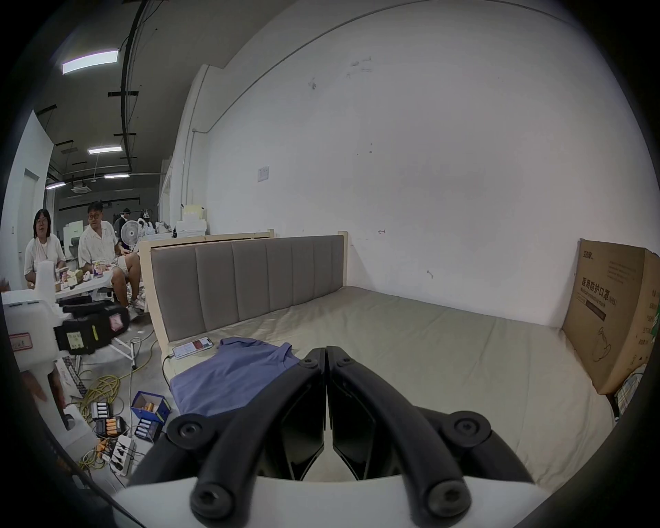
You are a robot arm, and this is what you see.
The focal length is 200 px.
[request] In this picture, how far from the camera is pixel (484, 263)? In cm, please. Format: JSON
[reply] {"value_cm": 83.4}
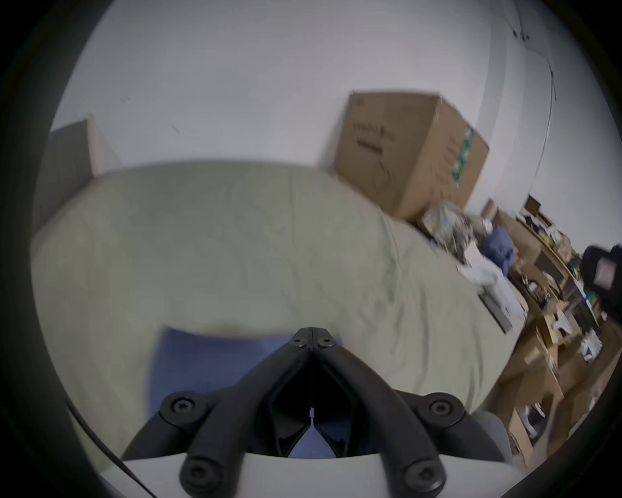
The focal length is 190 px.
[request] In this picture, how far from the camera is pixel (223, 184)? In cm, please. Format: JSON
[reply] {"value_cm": 58.6}
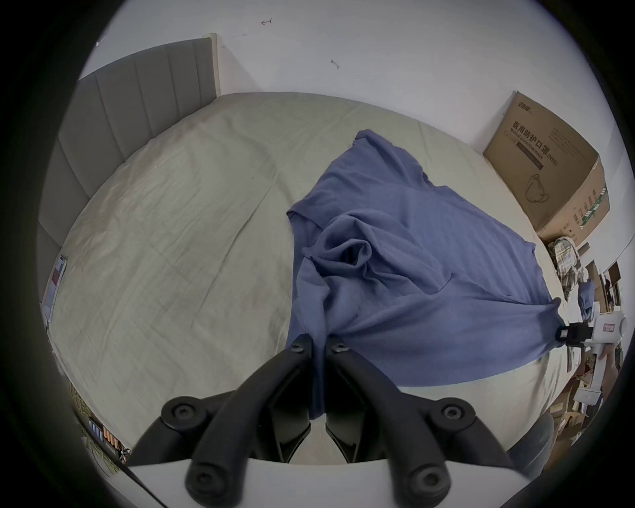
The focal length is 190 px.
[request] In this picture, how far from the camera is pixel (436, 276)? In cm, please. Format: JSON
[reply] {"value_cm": 19.6}
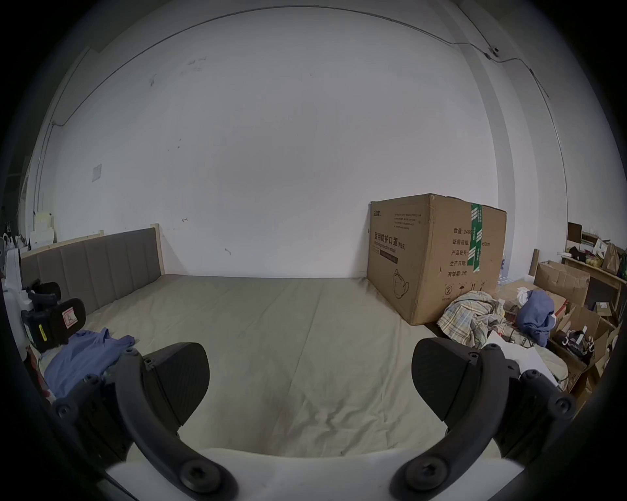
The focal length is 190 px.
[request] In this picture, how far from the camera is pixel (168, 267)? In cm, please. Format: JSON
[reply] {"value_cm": 113.5}
